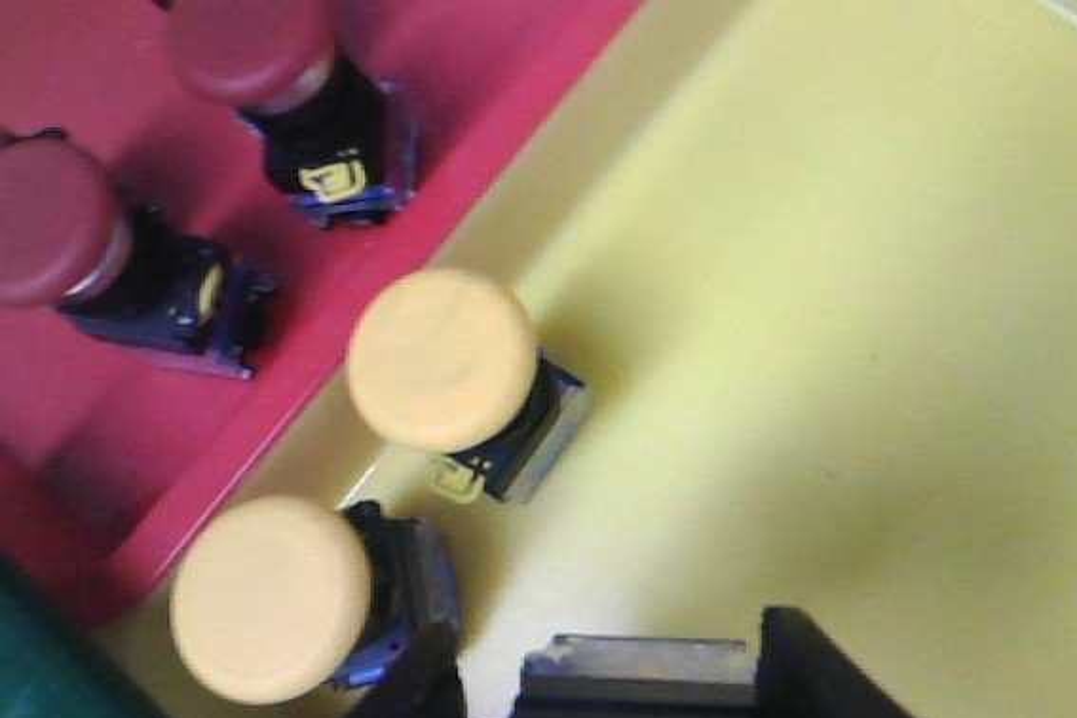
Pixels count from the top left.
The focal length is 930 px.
Query: If x increases rightward in the image, is the image x of the yellow button located at (x=441, y=365) minus the image x of the red button located at (x=61, y=209) negative or positive?
Result: Positive
Query: If the red tray located at (x=124, y=447) were shoved to the right across the picture, would it head toward the edge or the middle?
Result: The middle
Query: Looking at this photo's reflection in a mirror, which side of the picture is the red button located at (x=61, y=209) on, right or left?
Result: Right
